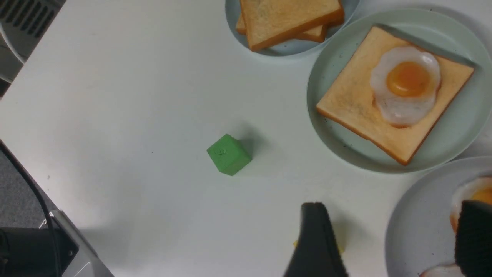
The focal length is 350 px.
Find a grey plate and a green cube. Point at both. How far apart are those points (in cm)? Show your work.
Grey plate: at (294, 46), depth ≈ 44.7 cm
Green cube: at (229, 156), depth ≈ 41.3 cm
Gap across the image ≈ 16.1 cm
Depth gap = 44.7 - 41.3 = 3.4 cm
Total distance = √(gap across the image² + depth gap²) = √(16.1² + 3.4²) = 16.5 cm
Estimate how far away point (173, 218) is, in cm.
46.0
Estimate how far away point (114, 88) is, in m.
0.556
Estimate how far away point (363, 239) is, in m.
0.370
